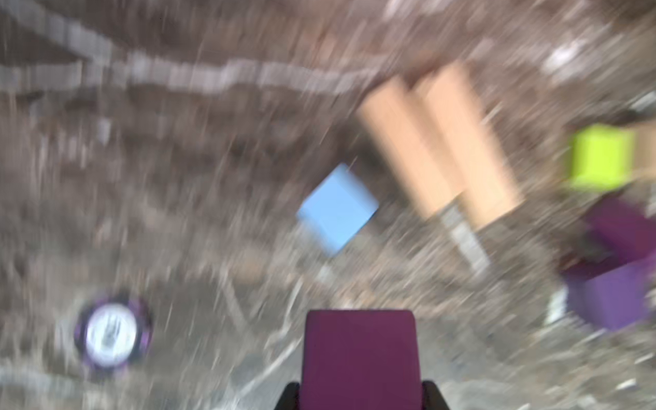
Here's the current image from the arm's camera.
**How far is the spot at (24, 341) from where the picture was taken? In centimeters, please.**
I'd estimate 21.1cm.

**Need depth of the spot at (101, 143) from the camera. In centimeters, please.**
Approximately 21.6cm.

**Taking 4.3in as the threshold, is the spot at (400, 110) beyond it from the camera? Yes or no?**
yes

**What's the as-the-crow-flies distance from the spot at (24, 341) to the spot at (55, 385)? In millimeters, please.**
Around 28mm, point to point.

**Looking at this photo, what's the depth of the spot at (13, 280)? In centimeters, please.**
21.3cm, roughly.

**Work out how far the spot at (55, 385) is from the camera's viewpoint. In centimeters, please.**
Somewhere near 20.9cm.

